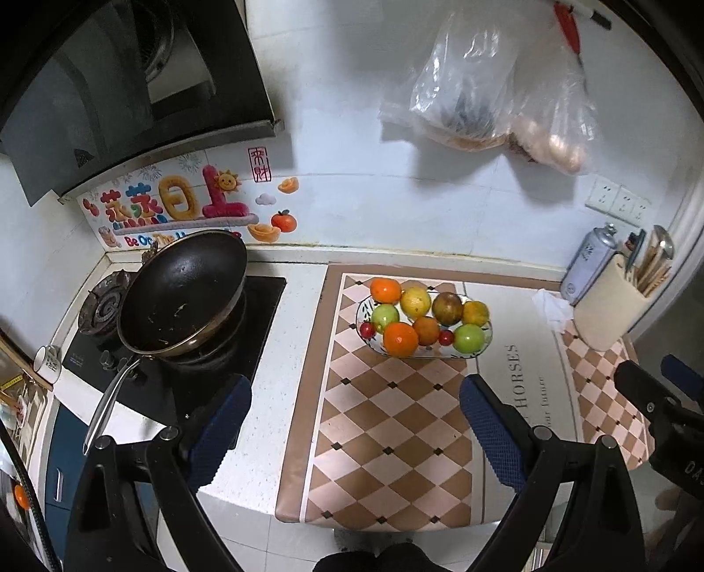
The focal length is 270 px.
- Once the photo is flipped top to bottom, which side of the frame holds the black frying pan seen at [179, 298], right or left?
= left
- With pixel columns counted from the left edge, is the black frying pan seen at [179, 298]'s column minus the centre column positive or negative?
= negative
